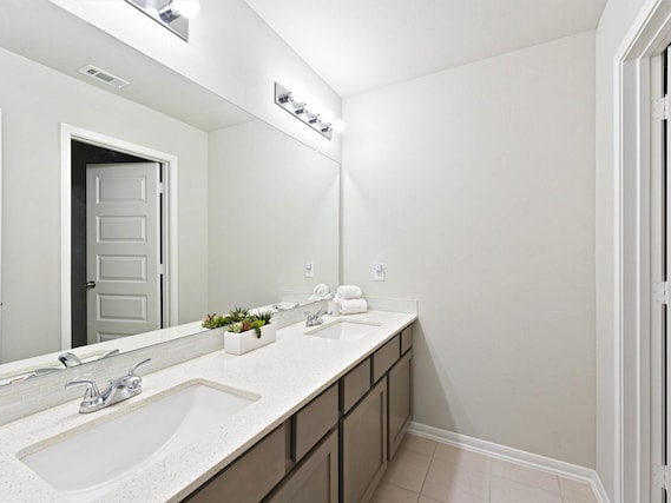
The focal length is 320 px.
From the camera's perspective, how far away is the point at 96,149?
3.44 ft

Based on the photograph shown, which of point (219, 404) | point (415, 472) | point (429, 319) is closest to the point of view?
point (219, 404)

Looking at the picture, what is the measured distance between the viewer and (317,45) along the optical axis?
6.32ft

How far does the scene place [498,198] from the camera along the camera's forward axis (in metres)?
1.96

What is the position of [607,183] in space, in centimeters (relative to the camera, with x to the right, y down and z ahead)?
(129, -32, 150)

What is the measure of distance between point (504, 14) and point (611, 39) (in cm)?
50

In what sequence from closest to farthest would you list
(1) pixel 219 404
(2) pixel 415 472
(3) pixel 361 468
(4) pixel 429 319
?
1. (1) pixel 219 404
2. (3) pixel 361 468
3. (2) pixel 415 472
4. (4) pixel 429 319

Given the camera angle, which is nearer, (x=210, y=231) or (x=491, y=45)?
(x=210, y=231)

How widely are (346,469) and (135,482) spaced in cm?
87

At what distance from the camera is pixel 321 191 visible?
234 centimetres

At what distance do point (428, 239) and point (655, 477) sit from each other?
1484 millimetres

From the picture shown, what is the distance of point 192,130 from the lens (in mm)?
1389

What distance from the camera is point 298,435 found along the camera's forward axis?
100cm

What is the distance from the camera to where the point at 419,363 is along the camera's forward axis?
2203 millimetres

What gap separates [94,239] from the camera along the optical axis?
3.46 ft

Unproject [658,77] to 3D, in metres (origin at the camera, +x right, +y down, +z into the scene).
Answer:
(1.30, -0.70, 1.27)

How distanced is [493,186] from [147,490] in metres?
2.08

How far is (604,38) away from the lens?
156 cm

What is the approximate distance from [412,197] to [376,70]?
0.88 meters

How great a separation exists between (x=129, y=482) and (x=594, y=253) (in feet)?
7.09

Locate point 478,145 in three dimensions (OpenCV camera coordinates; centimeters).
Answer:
(90, -67, 200)

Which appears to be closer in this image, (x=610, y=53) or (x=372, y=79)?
(x=610, y=53)

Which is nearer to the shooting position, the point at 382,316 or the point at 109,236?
the point at 109,236
